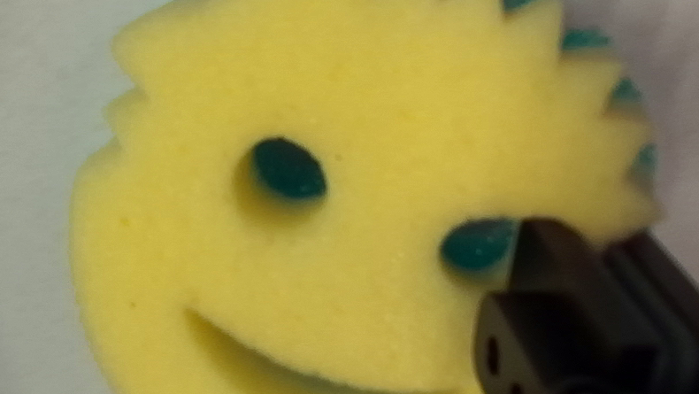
How far does point (104, 246) lie from the point of view of this shot?
A) 16.1 cm
B) 9.0 cm
A
How far does the camera sit from point (691, 113)?
A) 40.0 cm
B) 20.9 cm
B
Judging from the image, how far is point (504, 343) from point (431, 150)?
A) 11.6 cm
B) 3.3 cm
C) 6.2 cm
B
Guess how far point (431, 150) is from the lens.
A) 9.9 cm
B) 6.4 cm
C) 4.1 cm
D) 15.4 cm
D
From where the camera stands, is point (272, 376) or point (83, 375) closer?
A) point (83, 375)
B) point (272, 376)
B
